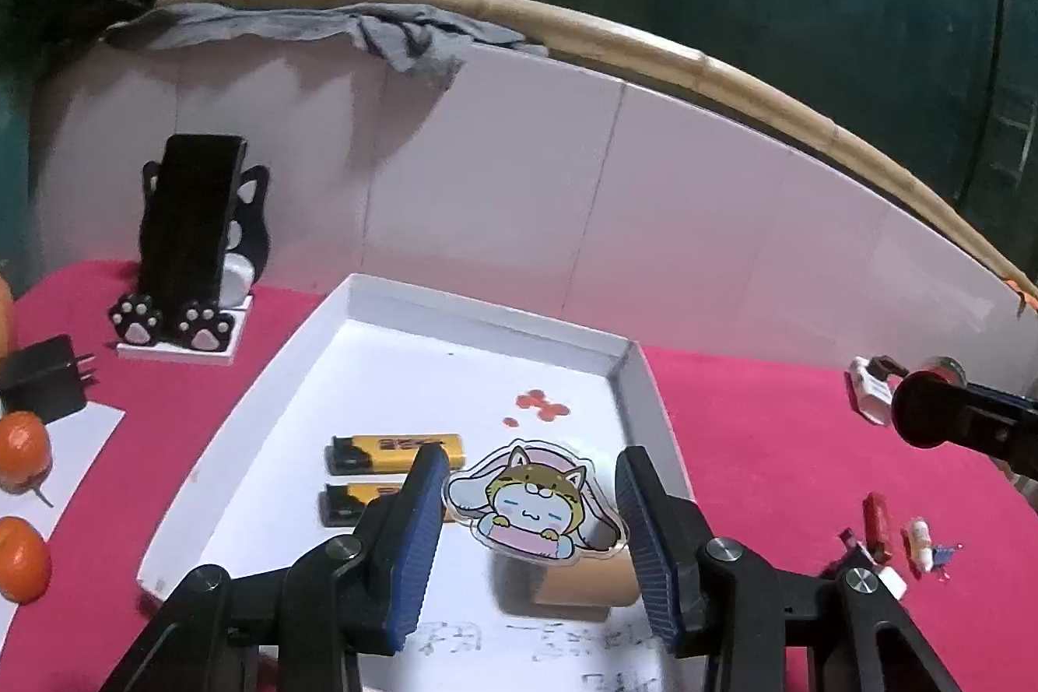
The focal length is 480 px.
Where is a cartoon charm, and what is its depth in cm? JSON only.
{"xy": [529, 501], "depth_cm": 10.5}
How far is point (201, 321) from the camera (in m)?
0.272
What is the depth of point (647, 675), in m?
0.185
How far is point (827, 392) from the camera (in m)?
0.502
